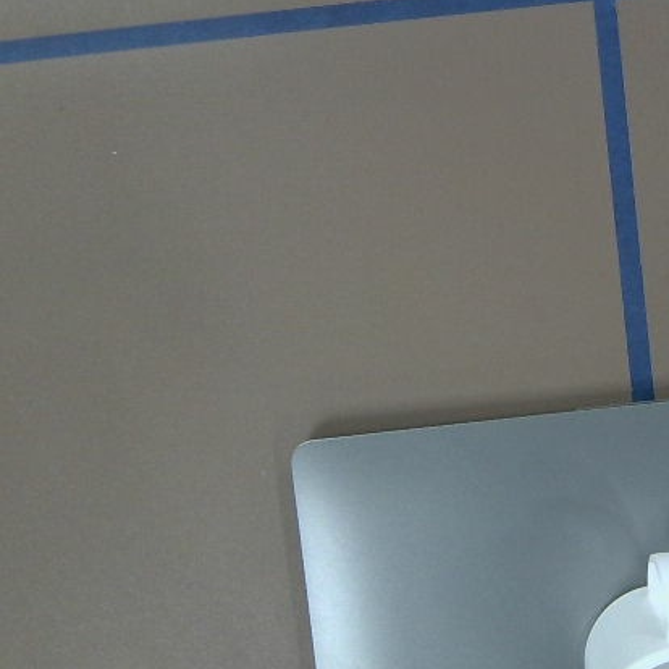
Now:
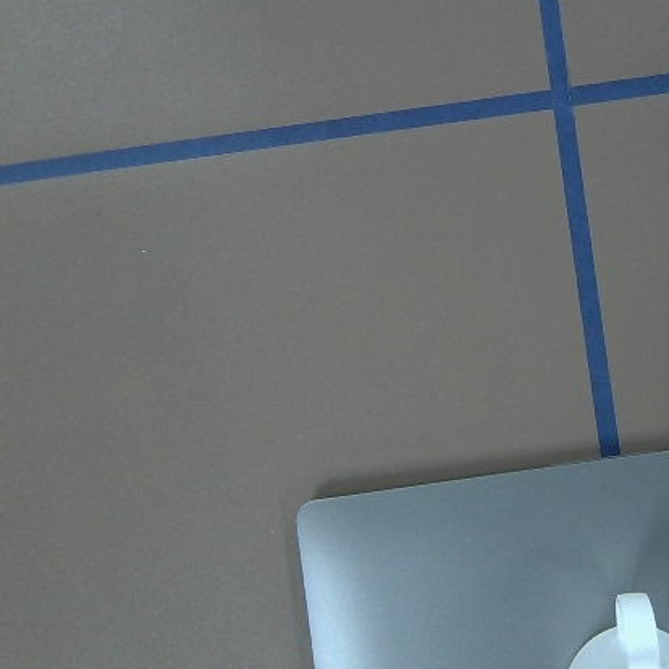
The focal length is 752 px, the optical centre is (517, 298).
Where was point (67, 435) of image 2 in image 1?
[29, 361]
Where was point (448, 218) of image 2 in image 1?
[468, 126]
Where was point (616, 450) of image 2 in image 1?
[650, 394]
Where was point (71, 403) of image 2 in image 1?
[34, 325]
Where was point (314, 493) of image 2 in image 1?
[311, 432]
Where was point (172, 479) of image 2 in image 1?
[149, 413]
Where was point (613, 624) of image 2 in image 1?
[642, 584]
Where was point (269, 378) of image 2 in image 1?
[260, 303]
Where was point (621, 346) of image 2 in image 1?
[660, 278]
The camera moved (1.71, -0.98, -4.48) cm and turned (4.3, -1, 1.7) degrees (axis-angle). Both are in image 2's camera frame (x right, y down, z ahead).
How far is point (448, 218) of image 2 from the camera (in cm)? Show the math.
In image 1: (468, 126)
Lens distortion: small
Corrected for the turn = (468, 126) rotated by (-4.3, 1, -1.7) degrees = (478, 186)
Disparity in y = 186 - 218 = -32 px
Pixels from centre = 186 - 298 = -112 px
Depth = (focal length * move down - pixels from centre * move ahead) / disparity = (752 * (-0.98) - (-112) * (-4.48)) / (-32) = (-736.96 - 501.76) / (-32) = -1238.72 / (-32) = 38.7 cm
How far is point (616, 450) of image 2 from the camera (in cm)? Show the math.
In image 1: (650, 394)
Lens distortion: small
Corrected for the turn = (650, 394) rotated by (-4.3, 1, -1.7) degrees = (669, 448)
Disparity in x = 669 - 616 = 53 px
Pixels from centre = 669 - 517 = 152 px
Depth = (focal length * move right - pixels from centre * move ahead) / disparity = (752 * 1.71 - 152 * (-4.48)) / 53 = (1285.92 - (-680.96)) / 53 = 1966.88 / 53 = 37.1 cm
